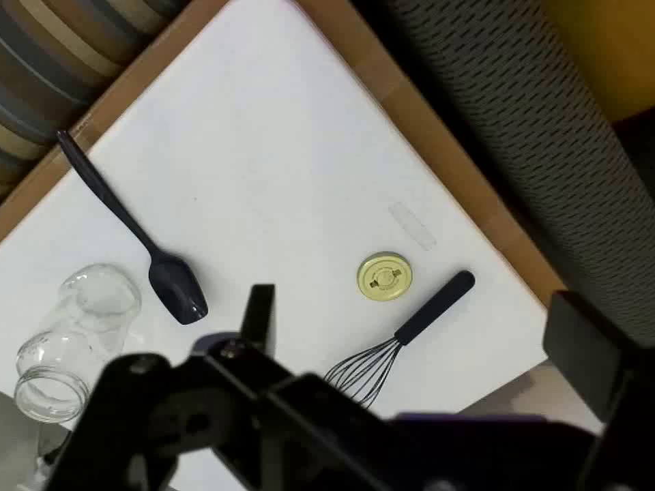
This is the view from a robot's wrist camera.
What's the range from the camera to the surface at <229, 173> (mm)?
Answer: Its depth is about 537mm.
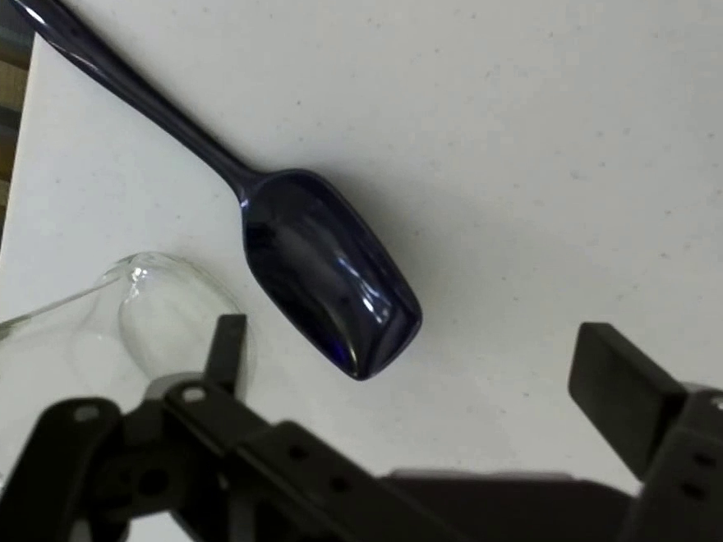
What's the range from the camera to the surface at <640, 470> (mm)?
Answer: Its depth is about 137mm.
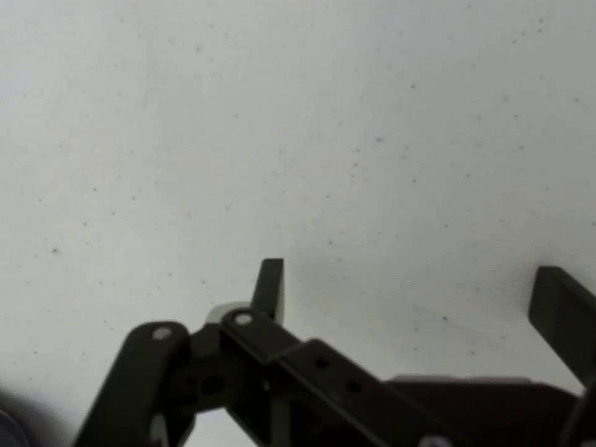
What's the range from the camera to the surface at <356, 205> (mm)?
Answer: Its depth is about 166mm.
